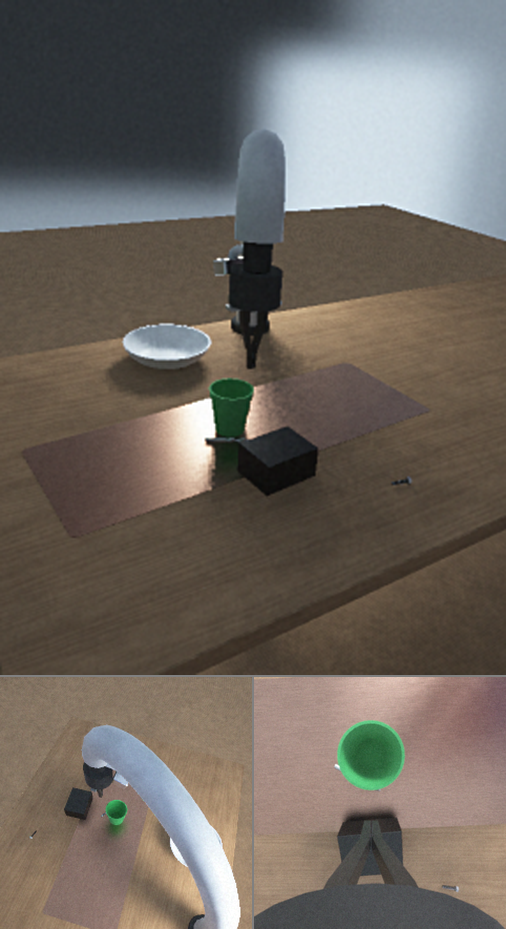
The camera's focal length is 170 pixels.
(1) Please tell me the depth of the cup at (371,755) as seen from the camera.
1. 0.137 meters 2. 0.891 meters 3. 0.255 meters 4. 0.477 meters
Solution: 3. 0.255 meters
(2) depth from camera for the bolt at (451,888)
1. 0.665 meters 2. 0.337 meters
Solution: 2. 0.337 meters
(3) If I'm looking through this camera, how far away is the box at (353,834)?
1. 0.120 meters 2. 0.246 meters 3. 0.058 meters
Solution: 2. 0.246 meters
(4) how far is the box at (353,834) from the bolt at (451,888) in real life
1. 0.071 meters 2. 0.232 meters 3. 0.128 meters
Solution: 2. 0.232 meters
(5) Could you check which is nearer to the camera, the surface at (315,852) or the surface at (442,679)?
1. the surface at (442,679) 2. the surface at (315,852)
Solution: 1. the surface at (442,679)
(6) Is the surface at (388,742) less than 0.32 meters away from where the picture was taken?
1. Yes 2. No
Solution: 1. Yes
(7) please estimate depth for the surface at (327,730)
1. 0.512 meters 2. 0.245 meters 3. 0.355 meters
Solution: 2. 0.245 meters
